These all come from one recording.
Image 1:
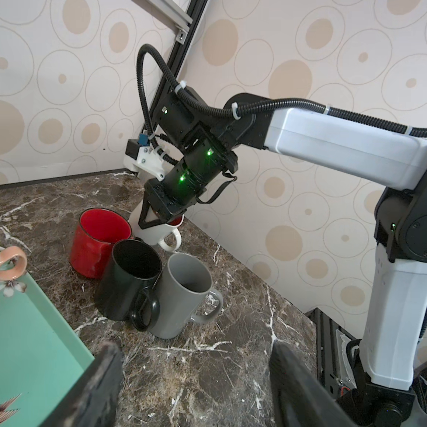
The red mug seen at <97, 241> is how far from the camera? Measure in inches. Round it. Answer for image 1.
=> 15 inches
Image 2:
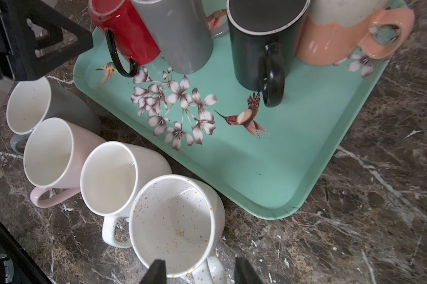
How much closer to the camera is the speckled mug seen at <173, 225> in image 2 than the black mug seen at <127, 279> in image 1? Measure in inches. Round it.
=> 3 inches
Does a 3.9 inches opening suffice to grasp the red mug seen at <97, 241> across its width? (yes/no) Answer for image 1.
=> yes
